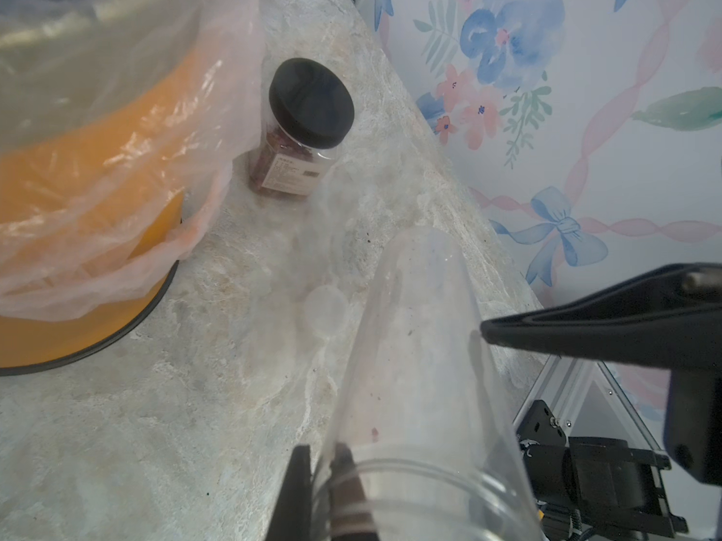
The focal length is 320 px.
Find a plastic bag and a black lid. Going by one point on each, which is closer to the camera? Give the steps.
Plastic bag: pixel (52, 115), depth ≈ 7.6 cm
Black lid: pixel (309, 96), depth ≈ 30.6 cm
Comparison: 7.6 < 30.6
Closer to the camera: plastic bag
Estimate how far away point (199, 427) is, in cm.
28.7
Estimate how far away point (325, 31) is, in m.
0.531
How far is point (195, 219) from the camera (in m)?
0.208
